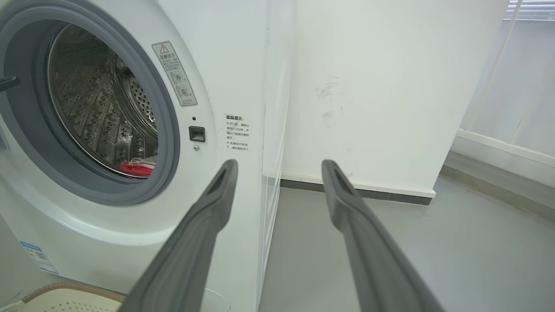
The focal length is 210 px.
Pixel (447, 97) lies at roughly 781 mm from the camera.
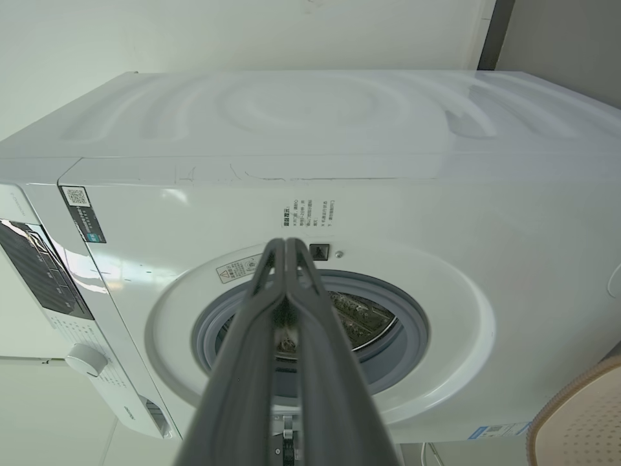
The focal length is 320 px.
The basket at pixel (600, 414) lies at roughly 465 mm from the camera.
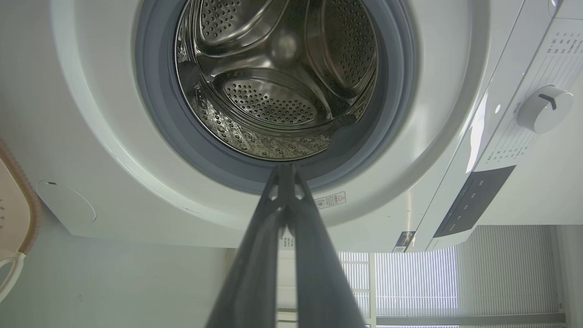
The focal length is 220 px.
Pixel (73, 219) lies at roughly 429 mm from the camera.
